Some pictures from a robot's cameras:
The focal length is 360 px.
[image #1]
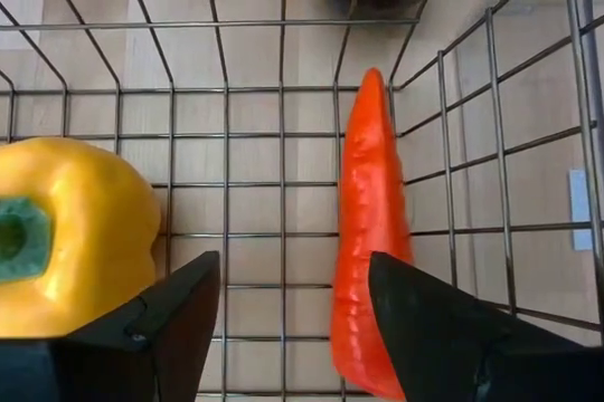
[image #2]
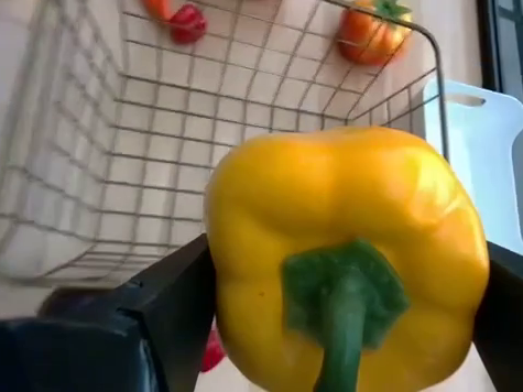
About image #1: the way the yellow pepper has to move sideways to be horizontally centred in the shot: right.
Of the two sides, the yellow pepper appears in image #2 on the right.
